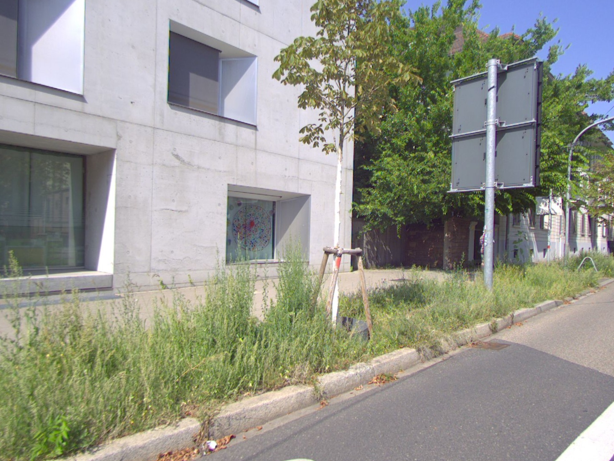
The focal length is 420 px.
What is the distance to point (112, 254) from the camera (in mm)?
9365

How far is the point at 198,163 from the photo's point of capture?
35.4 feet

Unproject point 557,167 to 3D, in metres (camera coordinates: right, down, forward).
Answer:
(9.73, -2.34, 16.48)

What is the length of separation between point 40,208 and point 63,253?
1101 mm

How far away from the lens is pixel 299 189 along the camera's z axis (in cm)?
1339

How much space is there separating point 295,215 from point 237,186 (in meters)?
2.60

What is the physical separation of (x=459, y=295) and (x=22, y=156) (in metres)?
9.59

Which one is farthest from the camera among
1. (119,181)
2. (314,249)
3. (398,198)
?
(398,198)

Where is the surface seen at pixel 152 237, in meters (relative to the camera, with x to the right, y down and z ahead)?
(-3.60, 0.15, 9.92)

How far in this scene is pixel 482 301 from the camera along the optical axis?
25.0ft

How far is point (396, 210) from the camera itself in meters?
16.5

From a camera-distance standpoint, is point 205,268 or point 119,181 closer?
point 119,181

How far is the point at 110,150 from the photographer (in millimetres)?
9471

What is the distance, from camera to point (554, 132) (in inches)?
588

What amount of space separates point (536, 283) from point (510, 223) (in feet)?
38.1

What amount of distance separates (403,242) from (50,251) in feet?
45.8

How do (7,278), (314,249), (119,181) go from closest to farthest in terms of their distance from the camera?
(7,278)
(119,181)
(314,249)

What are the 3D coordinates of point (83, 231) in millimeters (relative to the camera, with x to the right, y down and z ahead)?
(-5389, 32, 10258)

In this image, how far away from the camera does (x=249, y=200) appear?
12.8 m

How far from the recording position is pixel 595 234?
41.5 meters

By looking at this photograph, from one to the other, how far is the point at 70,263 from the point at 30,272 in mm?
912

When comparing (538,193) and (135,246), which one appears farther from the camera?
(538,193)

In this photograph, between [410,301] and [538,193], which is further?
[538,193]
